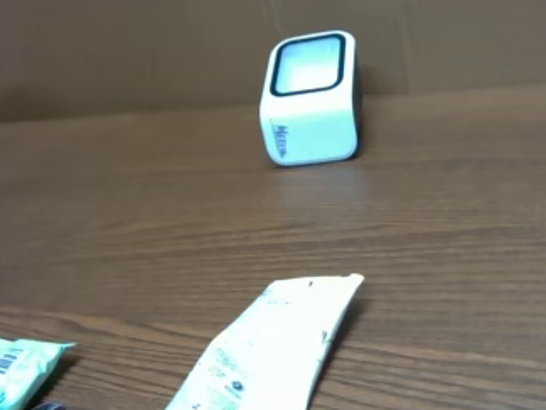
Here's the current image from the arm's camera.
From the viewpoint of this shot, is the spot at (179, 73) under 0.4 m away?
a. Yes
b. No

b.

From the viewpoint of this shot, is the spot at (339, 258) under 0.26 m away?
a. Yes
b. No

b.

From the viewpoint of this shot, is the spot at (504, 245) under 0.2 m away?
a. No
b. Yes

a.

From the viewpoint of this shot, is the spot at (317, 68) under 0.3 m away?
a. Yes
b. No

b.

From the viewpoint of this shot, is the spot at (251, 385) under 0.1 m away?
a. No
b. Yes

a.

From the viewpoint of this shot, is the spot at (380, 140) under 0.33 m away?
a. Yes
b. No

b.

